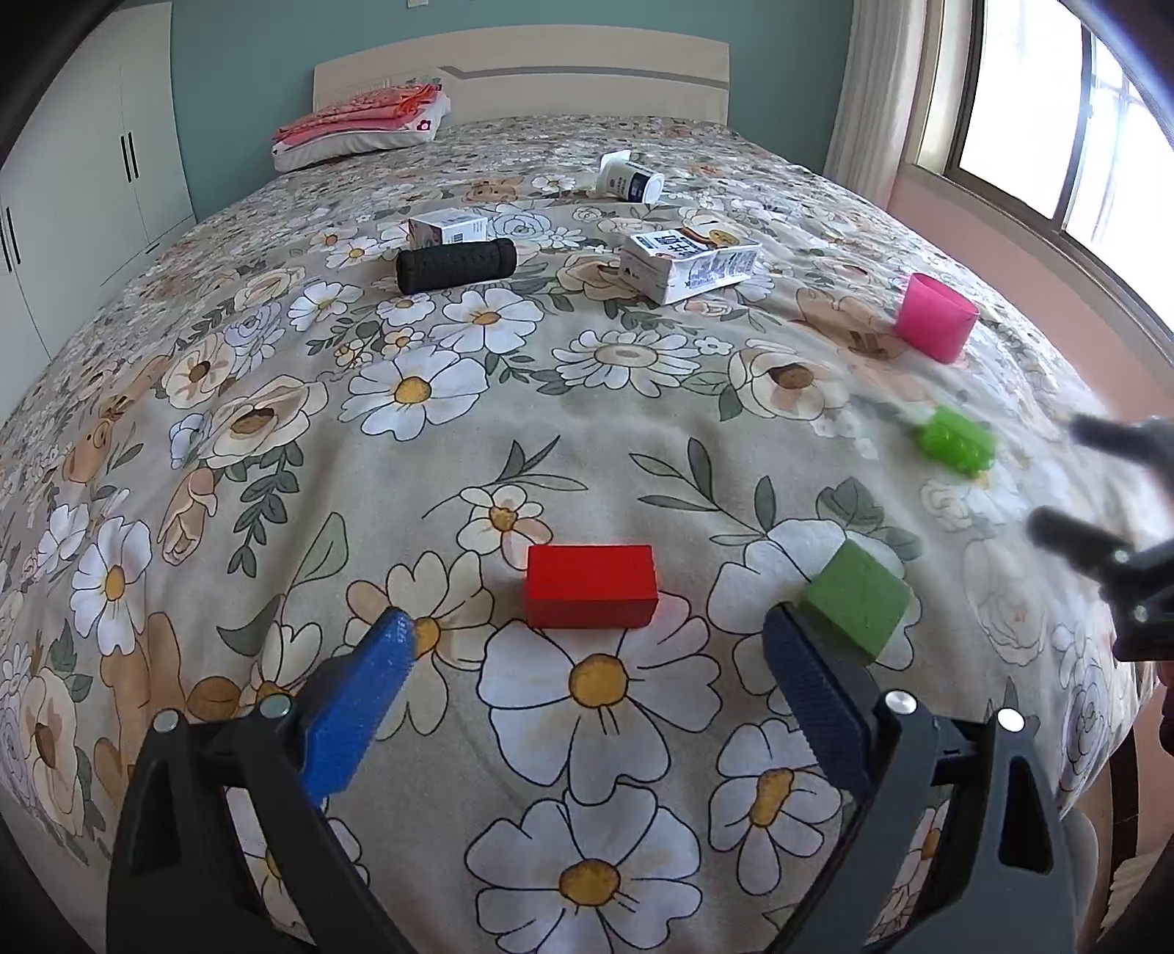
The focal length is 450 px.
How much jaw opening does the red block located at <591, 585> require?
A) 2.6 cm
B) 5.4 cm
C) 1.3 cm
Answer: A
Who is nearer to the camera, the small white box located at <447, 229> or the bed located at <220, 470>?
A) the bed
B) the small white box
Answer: A
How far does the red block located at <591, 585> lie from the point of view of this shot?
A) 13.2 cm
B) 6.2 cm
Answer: A
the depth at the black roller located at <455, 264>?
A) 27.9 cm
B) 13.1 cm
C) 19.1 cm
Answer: A
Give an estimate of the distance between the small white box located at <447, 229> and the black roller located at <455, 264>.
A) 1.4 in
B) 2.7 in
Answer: A
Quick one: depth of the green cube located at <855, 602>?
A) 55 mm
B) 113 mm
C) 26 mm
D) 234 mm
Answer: B
